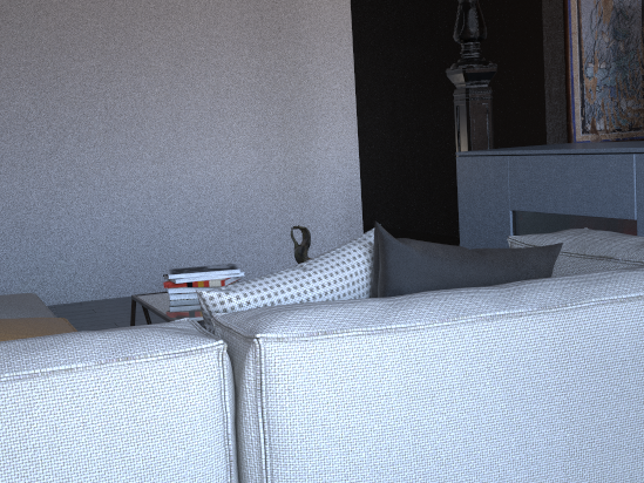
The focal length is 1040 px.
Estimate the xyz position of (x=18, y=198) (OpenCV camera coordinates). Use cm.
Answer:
(-194, -28, 654)

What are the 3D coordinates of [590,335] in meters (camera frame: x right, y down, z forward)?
(0.48, 0.17, 1.92)

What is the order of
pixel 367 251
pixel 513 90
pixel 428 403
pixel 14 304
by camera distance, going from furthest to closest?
pixel 513 90
pixel 14 304
pixel 367 251
pixel 428 403

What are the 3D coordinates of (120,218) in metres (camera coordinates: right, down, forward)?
(-1.33, -0.15, 6.78)

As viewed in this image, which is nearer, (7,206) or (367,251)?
(367,251)

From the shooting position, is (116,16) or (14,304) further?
(116,16)

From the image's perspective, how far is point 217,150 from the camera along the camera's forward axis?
22.9 feet

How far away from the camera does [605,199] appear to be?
4166 mm

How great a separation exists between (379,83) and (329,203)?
11.6ft

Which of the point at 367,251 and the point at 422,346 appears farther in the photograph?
the point at 367,251

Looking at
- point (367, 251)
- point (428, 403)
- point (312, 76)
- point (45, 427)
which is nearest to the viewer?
point (45, 427)

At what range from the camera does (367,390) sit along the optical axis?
1.76 m

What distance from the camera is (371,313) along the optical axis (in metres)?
1.84

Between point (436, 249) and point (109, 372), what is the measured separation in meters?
0.80

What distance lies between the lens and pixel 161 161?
6858 millimetres

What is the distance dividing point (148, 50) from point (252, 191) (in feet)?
3.84

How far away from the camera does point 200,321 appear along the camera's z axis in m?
3.28

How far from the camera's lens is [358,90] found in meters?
11.0

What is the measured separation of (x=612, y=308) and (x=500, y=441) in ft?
1.11

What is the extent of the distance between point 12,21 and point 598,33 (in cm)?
425

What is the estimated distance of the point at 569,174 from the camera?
4.38 m

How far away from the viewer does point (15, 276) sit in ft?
21.5

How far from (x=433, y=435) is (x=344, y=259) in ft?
1.61
